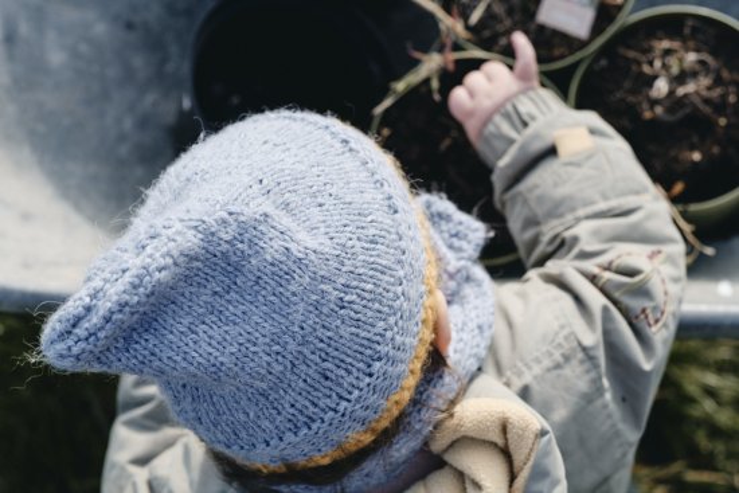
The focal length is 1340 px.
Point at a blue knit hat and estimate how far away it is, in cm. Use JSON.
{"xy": [284, 297], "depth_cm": 71.3}
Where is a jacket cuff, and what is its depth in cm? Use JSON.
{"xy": [515, 121], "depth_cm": 94.9}
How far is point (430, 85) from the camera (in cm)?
101.2
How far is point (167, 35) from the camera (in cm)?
101.2
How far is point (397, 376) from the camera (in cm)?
74.8
